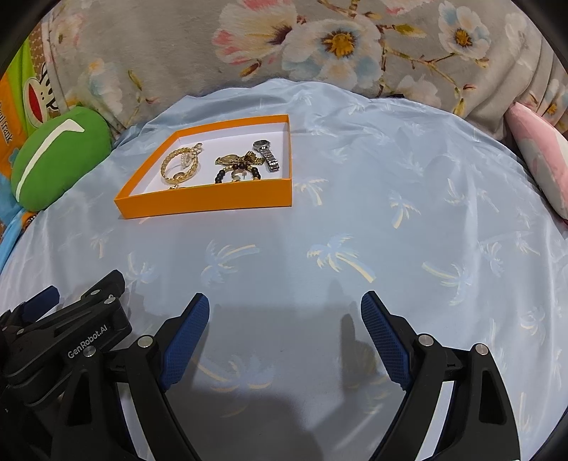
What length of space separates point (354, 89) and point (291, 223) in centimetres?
41.8

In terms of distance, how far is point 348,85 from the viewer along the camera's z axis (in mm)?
394

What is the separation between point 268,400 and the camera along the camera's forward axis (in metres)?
0.097

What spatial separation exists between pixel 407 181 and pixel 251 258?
20.5 cm

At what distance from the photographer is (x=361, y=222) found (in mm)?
190

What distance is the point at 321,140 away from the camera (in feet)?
1.021

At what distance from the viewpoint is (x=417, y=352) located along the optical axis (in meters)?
0.061

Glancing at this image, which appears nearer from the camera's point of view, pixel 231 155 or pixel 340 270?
pixel 340 270

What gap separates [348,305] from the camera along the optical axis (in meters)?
0.137

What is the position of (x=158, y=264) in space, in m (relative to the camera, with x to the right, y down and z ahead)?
(-0.112, 0.023, 0.169)

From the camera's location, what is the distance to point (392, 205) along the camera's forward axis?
0.204 m

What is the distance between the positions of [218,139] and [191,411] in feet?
1.249

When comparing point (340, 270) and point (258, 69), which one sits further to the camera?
point (258, 69)

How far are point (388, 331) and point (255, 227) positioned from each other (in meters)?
0.144

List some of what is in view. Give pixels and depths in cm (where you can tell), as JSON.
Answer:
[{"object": "pink pillow", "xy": [539, 156]}, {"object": "gold bracelet", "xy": [179, 165]}, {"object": "black bead bracelet", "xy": [235, 174]}, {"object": "silver watch", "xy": [267, 154], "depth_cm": 27.1}, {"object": "green cushion", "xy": [58, 158]}]

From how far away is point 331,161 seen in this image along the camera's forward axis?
10.48 inches

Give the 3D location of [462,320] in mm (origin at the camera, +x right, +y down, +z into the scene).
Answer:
(129, 60, 112)

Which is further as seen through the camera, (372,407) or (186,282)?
(186,282)
